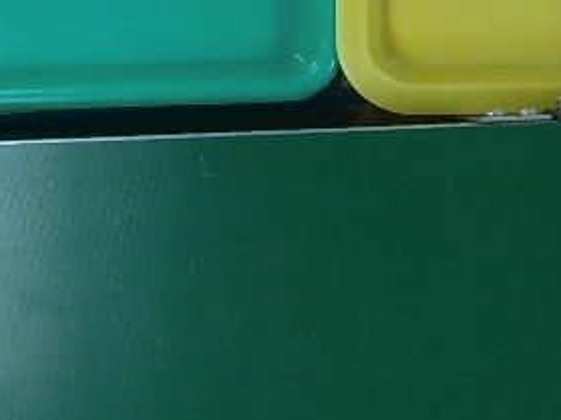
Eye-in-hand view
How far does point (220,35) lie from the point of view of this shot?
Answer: 18.4 inches.
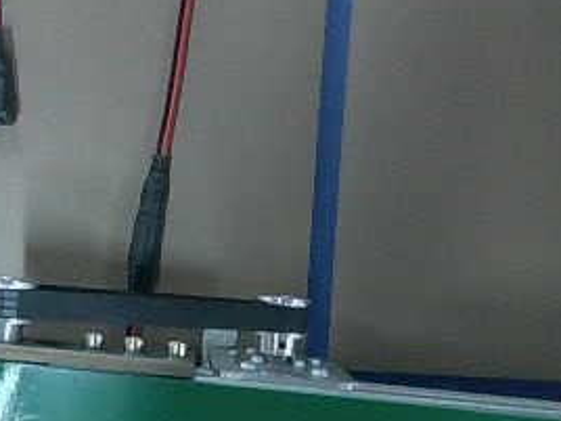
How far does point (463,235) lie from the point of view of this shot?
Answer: 15.9 inches.
